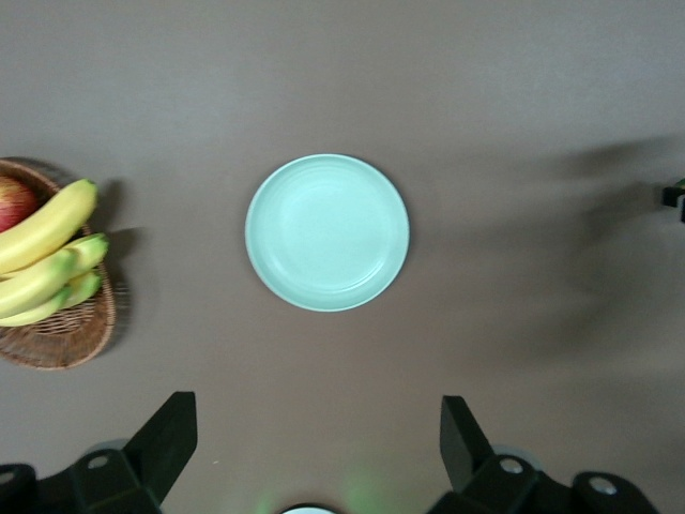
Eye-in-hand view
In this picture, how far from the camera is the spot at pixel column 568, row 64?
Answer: The range from the camera to the spot at pixel column 568, row 64 is 47.5 cm.
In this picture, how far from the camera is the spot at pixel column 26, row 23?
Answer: The range from the camera to the spot at pixel column 26, row 23 is 45.7 cm.
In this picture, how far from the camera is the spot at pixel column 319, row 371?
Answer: The range from the camera to the spot at pixel column 319, row 371 is 59.6 cm.
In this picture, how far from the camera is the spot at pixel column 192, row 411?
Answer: The range from the camera to the spot at pixel column 192, row 411 is 14.5 cm.
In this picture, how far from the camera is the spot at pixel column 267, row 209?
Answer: The range from the camera to the spot at pixel column 267, row 209 is 51.4 cm.
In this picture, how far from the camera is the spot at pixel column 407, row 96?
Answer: The range from the camera to the spot at pixel column 407, row 96 is 48.5 cm.
